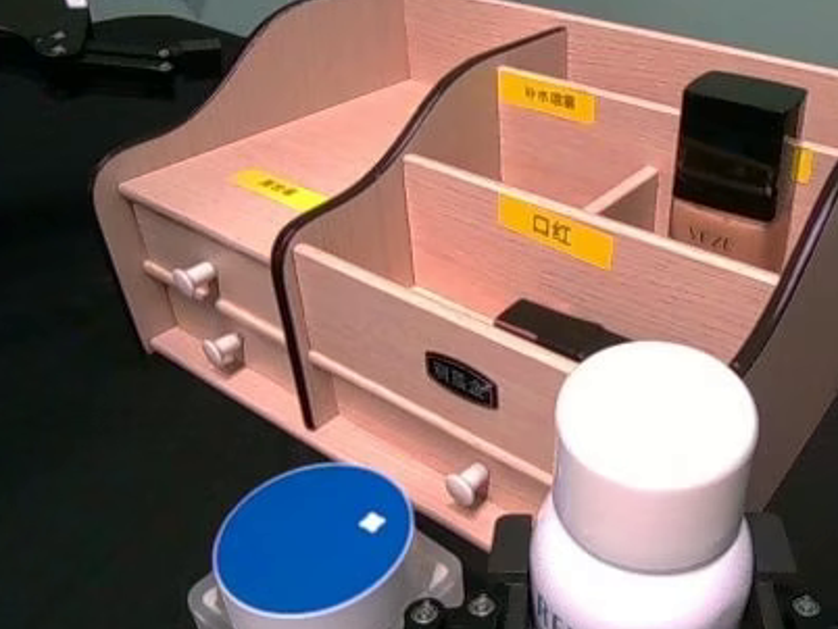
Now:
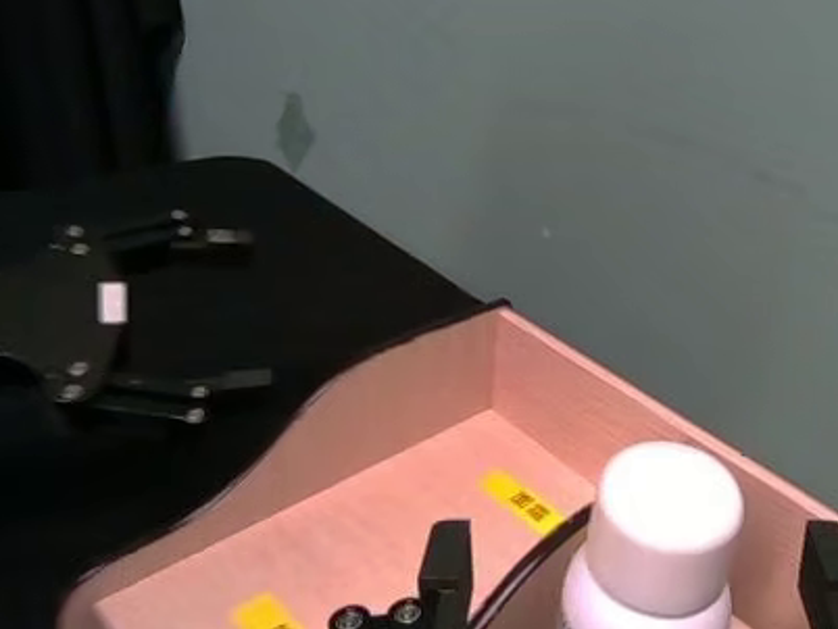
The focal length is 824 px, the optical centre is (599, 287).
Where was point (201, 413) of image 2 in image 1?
[169, 65]
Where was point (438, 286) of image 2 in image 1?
hidden
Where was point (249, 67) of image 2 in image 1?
out of view
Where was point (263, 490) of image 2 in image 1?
[235, 112]
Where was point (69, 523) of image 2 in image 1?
[70, 240]
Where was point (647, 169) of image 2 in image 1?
out of view
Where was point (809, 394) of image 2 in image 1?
hidden
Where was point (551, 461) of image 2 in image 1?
hidden
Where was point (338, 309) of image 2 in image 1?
hidden
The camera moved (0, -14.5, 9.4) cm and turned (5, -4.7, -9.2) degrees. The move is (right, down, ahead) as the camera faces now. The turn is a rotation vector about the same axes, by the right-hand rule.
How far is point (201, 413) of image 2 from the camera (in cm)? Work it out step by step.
Match in image 1: (169, 65)
Lens distortion: small
With the camera's turn undone = (169, 65) rotated by (-5, 4.7, 9.2) degrees = (292, 90)
Shift in y = 90 - 413 = -323 px
Pixels from centre = 90 - 287 = -197 px
Depth = (focal length * move down - pixels from centre * move ahead) / shift = (824 * (-14.5) - (-197) * 9.4) / (-323) = (-11948 - (-1851.8)) / (-323) = -10096.2 / (-323) = 31.3 cm
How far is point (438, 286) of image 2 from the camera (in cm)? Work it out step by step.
Match in image 1: hidden, so can't triangulate
Estimated depth ~ 64.7 cm
